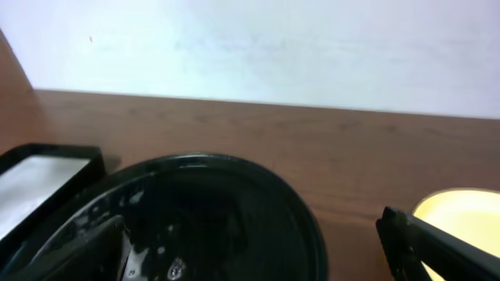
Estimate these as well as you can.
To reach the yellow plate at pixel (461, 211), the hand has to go right.
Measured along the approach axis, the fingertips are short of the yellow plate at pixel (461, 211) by 0.17 meters.
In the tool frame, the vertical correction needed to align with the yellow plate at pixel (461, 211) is 0.13 meters down.
